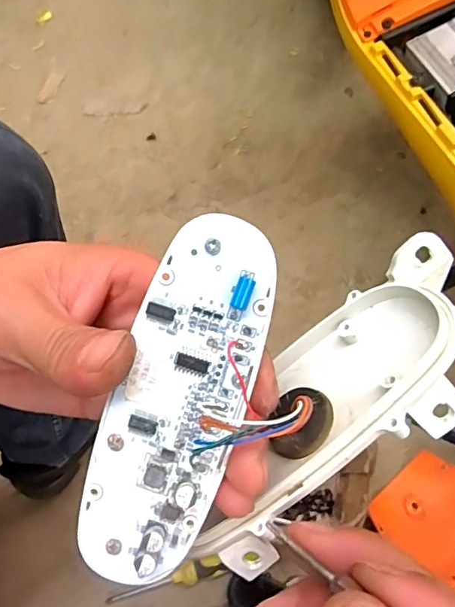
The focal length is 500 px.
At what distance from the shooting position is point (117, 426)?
6.00 inches

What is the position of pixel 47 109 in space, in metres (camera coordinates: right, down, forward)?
(-0.327, -0.352, 0.893)

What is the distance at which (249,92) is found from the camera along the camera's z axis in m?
0.924

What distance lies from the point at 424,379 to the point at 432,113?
0.534m

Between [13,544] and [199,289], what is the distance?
0.630 meters

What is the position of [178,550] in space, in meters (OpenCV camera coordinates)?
(-0.015, 0.076, 0.151)

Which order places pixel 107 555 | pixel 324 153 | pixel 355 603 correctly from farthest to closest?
pixel 324 153 > pixel 107 555 > pixel 355 603

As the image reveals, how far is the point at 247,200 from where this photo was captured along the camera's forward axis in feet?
2.711

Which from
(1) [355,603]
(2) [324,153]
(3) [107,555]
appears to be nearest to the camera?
(1) [355,603]

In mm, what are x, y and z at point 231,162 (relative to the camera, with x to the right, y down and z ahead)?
(6, -244, 862)

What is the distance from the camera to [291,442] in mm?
173

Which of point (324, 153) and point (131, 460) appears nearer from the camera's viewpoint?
point (131, 460)

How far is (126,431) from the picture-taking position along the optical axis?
0.500 ft

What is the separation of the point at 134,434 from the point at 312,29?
1005 mm

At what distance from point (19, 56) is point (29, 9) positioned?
0.116 metres

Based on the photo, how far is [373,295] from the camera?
0.603 feet

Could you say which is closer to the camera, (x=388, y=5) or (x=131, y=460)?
(x=131, y=460)

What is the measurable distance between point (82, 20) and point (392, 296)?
1.039 meters

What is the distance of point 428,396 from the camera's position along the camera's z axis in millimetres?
153

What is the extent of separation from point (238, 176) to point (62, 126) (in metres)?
0.336

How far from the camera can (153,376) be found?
6.05 inches

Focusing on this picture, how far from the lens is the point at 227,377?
15.5 centimetres

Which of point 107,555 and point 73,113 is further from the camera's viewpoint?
point 73,113
